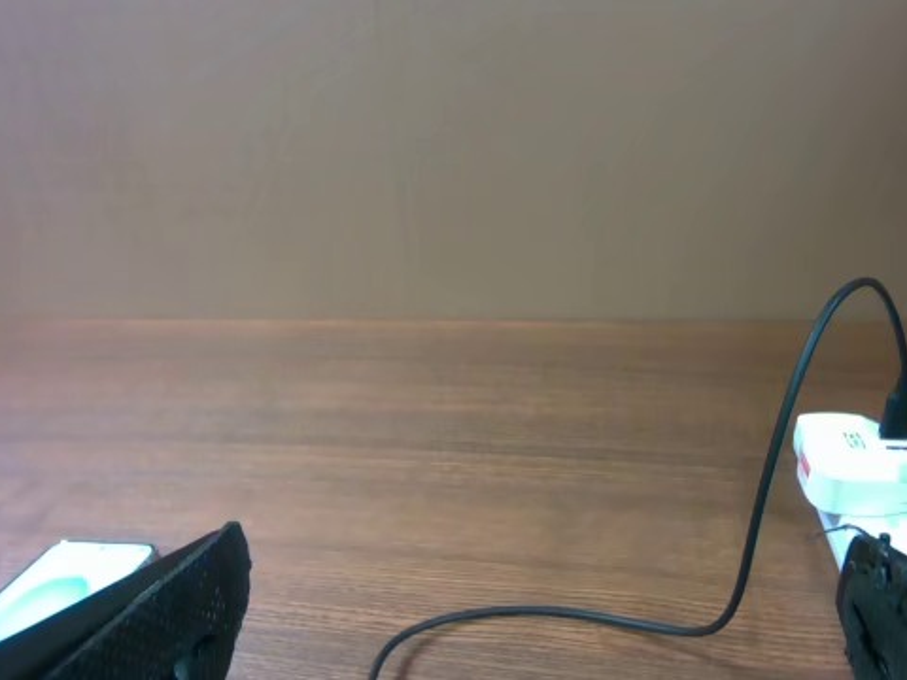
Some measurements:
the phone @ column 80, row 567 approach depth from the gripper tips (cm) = 19.1
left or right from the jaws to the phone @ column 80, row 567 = left
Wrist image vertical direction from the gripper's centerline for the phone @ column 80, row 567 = down
